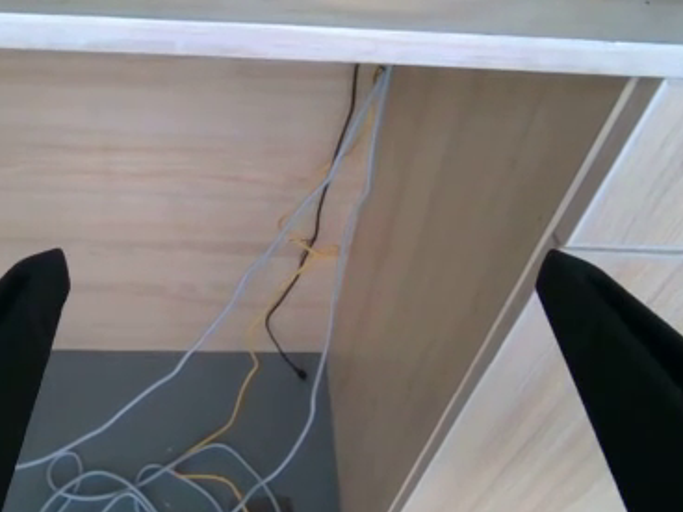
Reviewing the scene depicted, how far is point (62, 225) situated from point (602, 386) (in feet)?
3.463

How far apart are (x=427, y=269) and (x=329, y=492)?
61.3 centimetres

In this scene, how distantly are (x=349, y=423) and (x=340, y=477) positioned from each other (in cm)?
14.8

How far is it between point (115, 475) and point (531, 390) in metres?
0.834

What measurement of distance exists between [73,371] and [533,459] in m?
0.931

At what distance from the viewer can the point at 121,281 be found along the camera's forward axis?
1.130m

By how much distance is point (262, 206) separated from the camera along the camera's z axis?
40.87 inches

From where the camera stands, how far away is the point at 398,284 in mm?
830

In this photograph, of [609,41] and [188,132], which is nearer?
[609,41]

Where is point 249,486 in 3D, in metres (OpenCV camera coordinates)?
(-0.167, 0.424, 1.124)

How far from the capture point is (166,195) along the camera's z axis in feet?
3.291

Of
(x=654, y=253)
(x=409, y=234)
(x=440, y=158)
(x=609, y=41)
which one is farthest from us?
(x=409, y=234)

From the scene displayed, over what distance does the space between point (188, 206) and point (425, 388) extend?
519 mm

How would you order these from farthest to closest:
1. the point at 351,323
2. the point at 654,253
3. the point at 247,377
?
1. the point at 247,377
2. the point at 351,323
3. the point at 654,253

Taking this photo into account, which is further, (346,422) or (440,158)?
(346,422)

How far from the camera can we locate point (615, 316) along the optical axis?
10.3 centimetres

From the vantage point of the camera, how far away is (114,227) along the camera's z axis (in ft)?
3.406

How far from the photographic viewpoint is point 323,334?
1284 millimetres

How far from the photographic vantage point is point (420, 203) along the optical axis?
75.2cm

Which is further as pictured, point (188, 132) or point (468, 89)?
point (188, 132)

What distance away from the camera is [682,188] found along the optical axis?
396mm

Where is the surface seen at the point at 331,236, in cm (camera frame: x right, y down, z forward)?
(-1.8, -3.3, 109.3)

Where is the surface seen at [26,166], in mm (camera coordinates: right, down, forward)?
(-486, -141, 934)
